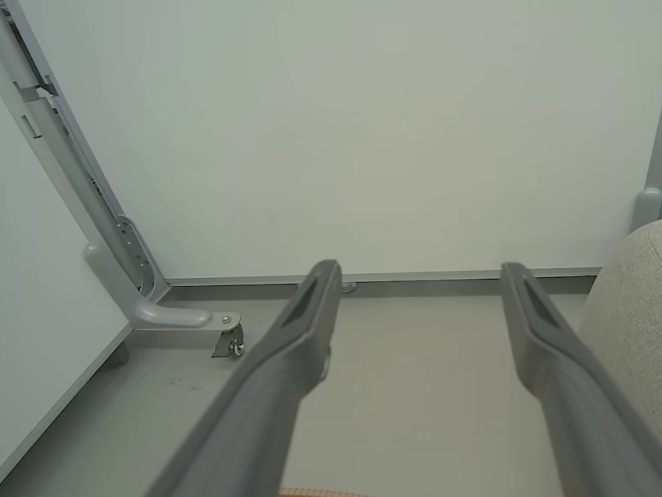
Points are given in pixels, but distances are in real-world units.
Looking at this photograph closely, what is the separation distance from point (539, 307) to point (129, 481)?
2.443 feet

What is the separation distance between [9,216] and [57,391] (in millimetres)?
278

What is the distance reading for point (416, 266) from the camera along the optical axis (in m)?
0.772

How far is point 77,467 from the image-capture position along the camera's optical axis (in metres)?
0.703

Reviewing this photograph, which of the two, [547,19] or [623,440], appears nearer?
[623,440]

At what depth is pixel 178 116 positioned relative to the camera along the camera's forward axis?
0.724 m

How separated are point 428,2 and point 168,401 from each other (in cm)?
77.4

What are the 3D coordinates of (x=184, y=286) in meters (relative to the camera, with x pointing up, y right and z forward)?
(-0.092, -0.347, 1.054)

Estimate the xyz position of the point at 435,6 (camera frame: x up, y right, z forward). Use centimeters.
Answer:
(33.2, 14.1, 52.5)

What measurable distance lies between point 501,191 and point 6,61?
30.54 inches

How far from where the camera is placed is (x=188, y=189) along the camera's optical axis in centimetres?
80.3

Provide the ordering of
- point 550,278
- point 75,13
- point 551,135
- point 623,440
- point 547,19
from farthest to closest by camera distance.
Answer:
point 550,278, point 75,13, point 551,135, point 547,19, point 623,440

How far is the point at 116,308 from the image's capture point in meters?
0.813

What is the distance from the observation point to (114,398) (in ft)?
2.657

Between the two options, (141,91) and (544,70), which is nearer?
(544,70)

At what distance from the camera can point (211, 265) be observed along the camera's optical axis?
901 mm

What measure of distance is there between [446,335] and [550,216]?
11.30 inches

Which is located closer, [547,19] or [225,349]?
[547,19]

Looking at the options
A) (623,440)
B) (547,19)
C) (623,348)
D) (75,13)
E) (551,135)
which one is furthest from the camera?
(75,13)

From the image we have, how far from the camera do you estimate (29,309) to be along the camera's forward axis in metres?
0.666

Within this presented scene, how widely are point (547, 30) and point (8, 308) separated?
847 millimetres

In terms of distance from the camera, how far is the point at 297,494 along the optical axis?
41.0 cm

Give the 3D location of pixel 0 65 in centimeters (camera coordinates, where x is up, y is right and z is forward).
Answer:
(25.9, -46.2, 62.8)
